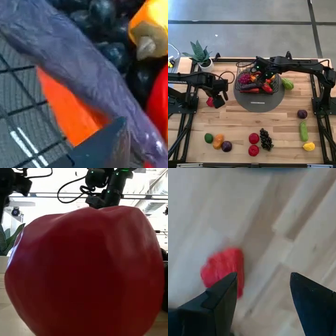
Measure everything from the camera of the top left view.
**Question:** Quick one: depth of the purple eggplant located at (60, 48)? [mm] Leave out the unit.
**Answer:** 177

**Question:** How far is the purple eggplant located at (60, 48) to the spot at (138, 70)? [mm] Leave out the unit.
**Answer:** 53

**Question:** i need the depth for the spot at (85, 80)
[mm] Leave out the unit.
**Answer:** 173

**Question:** What's the range from the camera to the spot at (148, 31)? [mm] Leave out the unit.
**Answer:** 170

**Question:** Which one is closer up, the spot at (109, 162) or the spot at (14, 85)?
**Answer:** spot at (109, 162)

**Question:** Next, the distance between the spot at (85, 80) and the spot at (109, 162). [mm] Leave out the unit.
**Answer:** 101

**Question:** In this image, is the spot at (8, 84) over 580 mm away from the camera? Write 1 for yes and 0 for no.
**Answer:** 0

